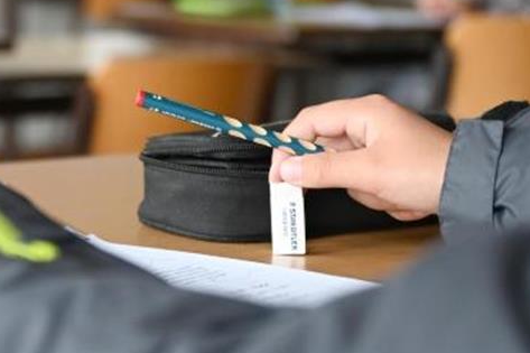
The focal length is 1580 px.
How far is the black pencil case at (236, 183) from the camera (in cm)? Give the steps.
Opposite edges: (138, 205), (430, 221)
True span: about 18.0 cm
Span in pixels = sqrt((430 - 138)^2 + (221 - 205)^2) = 292 px
Depth = focal length * true span / span in pixels = 1580 * 18.0 / 292 = 97.4 cm
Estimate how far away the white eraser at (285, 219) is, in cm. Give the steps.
Opposite edges: (286, 183), (289, 257)
True span: about 4.4 cm
Span in pixels = sqrt((289 - 286)^2 + (257 - 183)^2) = 74 px
Depth = focal length * true span / span in pixels = 1580 * 4.4 / 74 = 93.9 cm
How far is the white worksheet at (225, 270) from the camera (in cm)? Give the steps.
Opposite edges: (88, 241), (372, 285)
True span: about 15.3 cm
Span in pixels = sqrt((372 - 88)^2 + (285 - 241)^2) = 287 px
Depth = focal length * true span / span in pixels = 1580 * 15.3 / 287 = 84.2 cm
